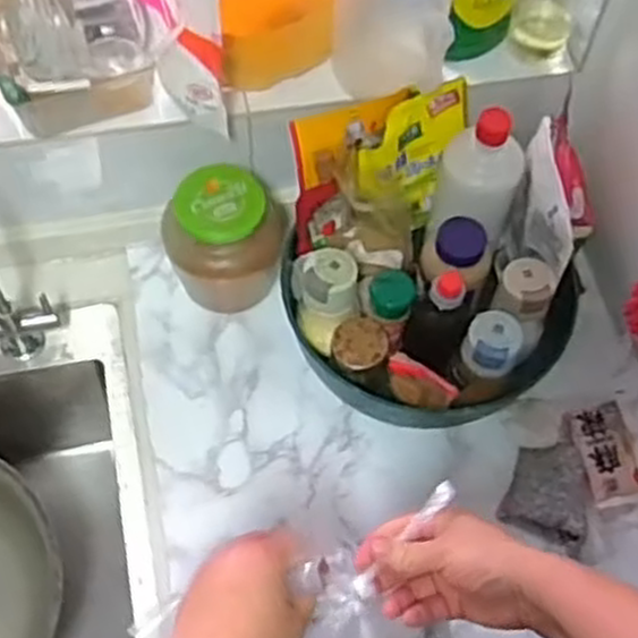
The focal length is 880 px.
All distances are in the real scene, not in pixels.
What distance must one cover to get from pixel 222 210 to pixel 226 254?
0.045m

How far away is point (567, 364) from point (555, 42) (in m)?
0.310

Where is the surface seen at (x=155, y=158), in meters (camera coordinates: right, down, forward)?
(-0.179, -0.174, 0.993)

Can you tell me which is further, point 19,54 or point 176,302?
point 176,302

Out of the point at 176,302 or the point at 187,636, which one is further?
the point at 176,302

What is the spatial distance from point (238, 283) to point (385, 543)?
334 millimetres

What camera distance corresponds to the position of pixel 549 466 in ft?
2.650

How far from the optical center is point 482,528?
601mm

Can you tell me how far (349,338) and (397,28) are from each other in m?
0.281

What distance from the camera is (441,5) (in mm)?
786

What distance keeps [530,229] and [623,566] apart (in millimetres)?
322

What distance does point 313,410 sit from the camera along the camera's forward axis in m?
0.854

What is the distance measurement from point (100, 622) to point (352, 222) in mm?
497

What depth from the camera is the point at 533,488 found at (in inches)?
31.92

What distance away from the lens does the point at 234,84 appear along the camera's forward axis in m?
0.835

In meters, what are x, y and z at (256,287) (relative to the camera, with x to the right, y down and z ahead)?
(-0.061, -0.029, 0.869)

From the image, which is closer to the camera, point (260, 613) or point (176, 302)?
point (260, 613)

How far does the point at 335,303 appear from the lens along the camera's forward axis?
0.781 m

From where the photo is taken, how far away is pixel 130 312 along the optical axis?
2.993 ft

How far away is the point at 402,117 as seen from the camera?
0.826 metres

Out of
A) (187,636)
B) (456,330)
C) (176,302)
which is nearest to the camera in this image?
(187,636)

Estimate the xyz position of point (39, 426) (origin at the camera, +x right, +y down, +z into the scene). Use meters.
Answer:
(-0.303, 0.119, 0.953)

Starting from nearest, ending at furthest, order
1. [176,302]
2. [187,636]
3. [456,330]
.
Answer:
1. [187,636]
2. [456,330]
3. [176,302]
